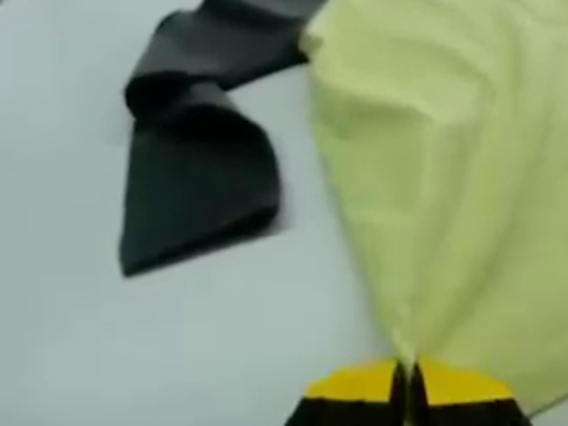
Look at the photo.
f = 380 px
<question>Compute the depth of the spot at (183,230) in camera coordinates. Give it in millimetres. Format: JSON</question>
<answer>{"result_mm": 172}</answer>
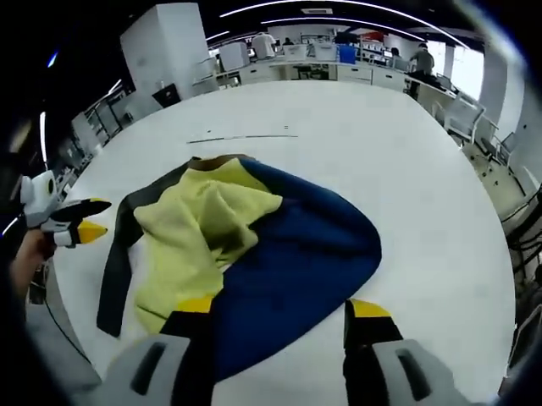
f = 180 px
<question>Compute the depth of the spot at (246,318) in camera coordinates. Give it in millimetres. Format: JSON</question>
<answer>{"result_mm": 140}</answer>
